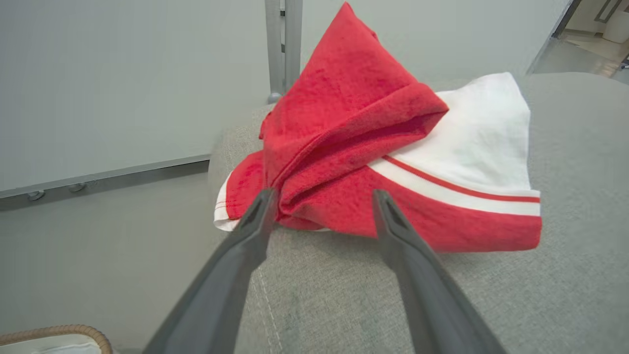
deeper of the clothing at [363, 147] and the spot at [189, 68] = the spot at [189, 68]
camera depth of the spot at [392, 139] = 15.0cm
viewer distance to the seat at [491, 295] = 16.5cm
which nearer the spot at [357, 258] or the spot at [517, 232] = the spot at [517, 232]
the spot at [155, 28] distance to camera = 44.7cm
